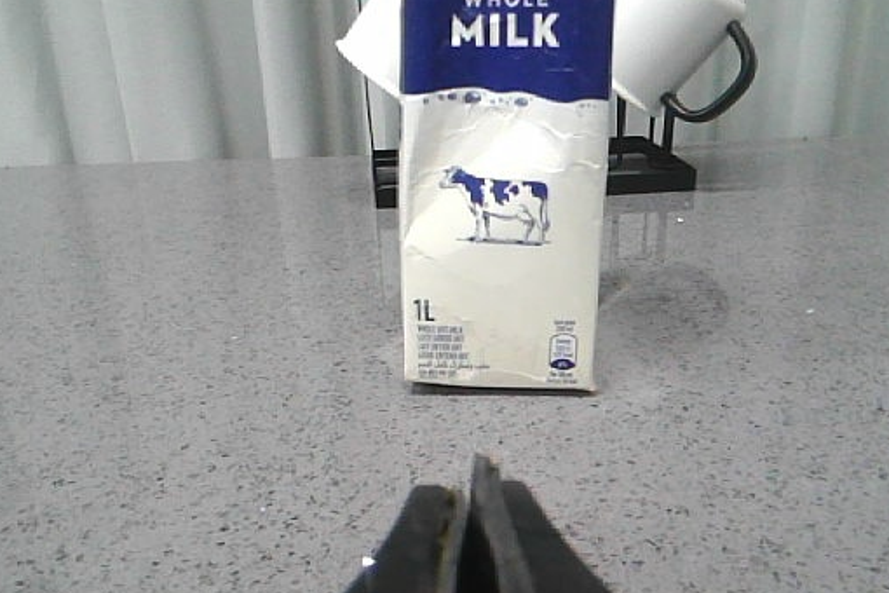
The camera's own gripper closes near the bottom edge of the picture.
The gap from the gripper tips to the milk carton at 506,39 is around 21cm.
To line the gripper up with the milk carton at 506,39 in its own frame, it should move 2cm to the right and 7cm up.
